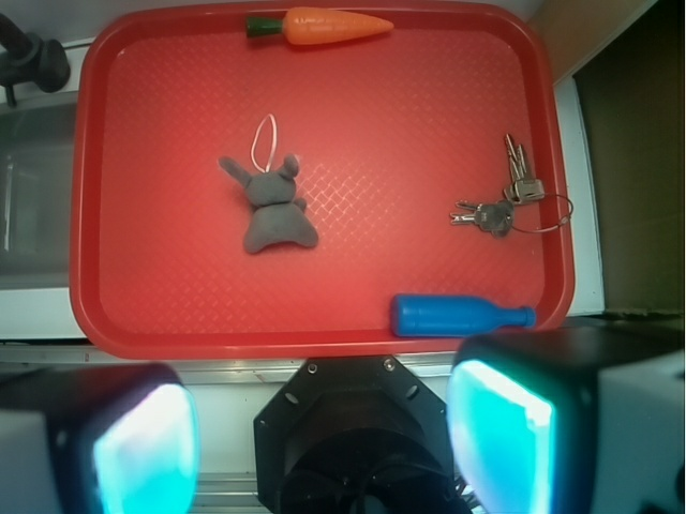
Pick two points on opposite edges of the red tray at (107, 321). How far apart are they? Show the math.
Actual size ≈ 40.3 cm
Edge pixels: (73, 185), (562, 170)
Size in the image = √((562 − 73)² + (185 − 170)²) = 489 px
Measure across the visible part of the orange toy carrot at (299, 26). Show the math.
Actual size ≈ 12.5 cm
Edge pixels: (247, 26), (392, 26)
Size in the image = 392 − 247 = 145 px
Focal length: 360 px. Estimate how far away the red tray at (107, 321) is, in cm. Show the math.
Distance from the camera = focal length × actual size / size in the image = 360 × 40.3 / 489 = 29.7 cm
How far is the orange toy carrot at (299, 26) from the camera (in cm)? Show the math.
Distance from the camera = focal length × actual size / size in the image = 360 × 12.5 / 145 = 31.0 cm
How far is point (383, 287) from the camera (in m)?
0.290
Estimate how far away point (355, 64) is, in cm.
30.4
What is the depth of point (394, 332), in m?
0.273
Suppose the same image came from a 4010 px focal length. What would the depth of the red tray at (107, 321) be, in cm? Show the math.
Distance from the camera = focal length × actual size / size in the image = 4010 × 40.3 / 489 = 330.5 cm
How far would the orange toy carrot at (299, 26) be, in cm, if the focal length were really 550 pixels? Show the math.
Distance from the camera = focal length × actual size / size in the image = 550 × 12.5 / 145 = 47.4 cm
